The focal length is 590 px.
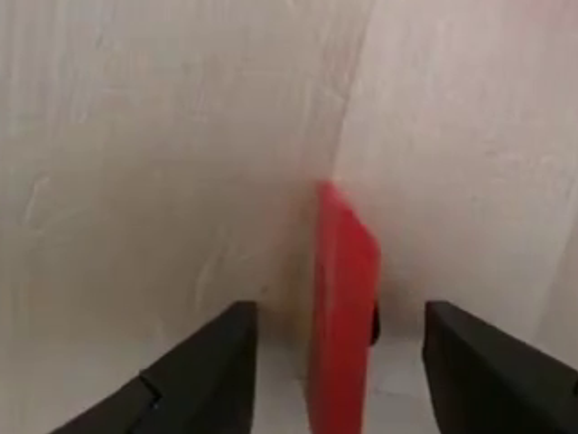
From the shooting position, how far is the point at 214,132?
94 millimetres

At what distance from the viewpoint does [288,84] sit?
92 mm

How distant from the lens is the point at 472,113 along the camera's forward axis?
95 mm

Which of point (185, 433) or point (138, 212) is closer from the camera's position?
point (185, 433)

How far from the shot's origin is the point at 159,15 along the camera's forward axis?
0.291 ft

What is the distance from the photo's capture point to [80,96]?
91 millimetres

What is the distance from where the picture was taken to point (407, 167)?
9.7cm

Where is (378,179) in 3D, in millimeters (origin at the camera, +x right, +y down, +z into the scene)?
(15, -6, 97)

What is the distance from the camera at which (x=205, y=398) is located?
69 mm

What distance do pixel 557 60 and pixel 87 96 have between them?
75 millimetres

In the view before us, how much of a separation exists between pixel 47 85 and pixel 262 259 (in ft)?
0.143

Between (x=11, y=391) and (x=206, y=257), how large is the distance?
43 millimetres

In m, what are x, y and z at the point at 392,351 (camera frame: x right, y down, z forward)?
(0.019, 0.024, 0.105)

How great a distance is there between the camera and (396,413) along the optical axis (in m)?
0.109

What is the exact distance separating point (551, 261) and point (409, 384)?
3.4 centimetres

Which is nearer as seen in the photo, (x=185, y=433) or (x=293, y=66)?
(x=185, y=433)

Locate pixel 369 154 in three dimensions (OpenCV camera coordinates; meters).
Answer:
(0.013, -0.010, 0.096)

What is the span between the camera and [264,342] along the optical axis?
10.3 cm

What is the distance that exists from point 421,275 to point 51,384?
2.68 inches

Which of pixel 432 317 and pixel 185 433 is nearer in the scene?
pixel 185 433

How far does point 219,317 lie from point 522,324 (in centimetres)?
5.5
